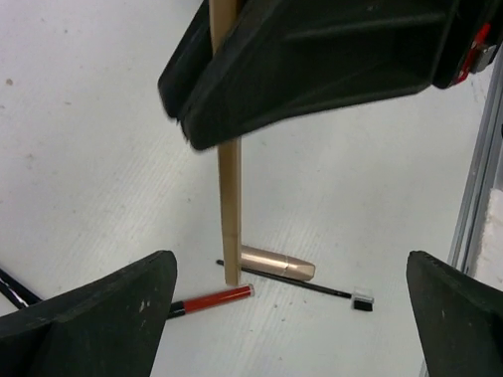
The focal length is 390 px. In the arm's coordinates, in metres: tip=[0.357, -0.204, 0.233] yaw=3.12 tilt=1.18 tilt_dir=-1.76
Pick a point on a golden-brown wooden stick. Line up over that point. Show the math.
Golden-brown wooden stick: pixel (219, 22)
Where the gripper would land: (203, 295)
Offset right in the image: about -0.040 m (measured in the arm's xy plane; from this camera angle, the point appears right of the landing spot)
Offset up in the image: about 0.049 m
Image right, in the arm's axes = (cos(yaw), sin(yaw)) = (cos(3.12), sin(3.12)) = (-1.000, 0.022)
Image up, in the arm's axes = (-sin(yaw), cos(yaw)) = (-0.022, -1.000)
Move = offset right * image right + offset up * image up = -0.040 * (-1.000, 0.022) + 0.049 * (-0.022, -1.000) = (0.039, -0.050) m
New position = tip + move = (0.357, -0.204) + (0.039, -0.050) = (0.396, -0.254) m
Distance to move = sqrt(0.039^2 + (-0.050)^2) = 0.063 m
Lined up before moving (within 0.02 m)? 0.063 >= 0.02, so no
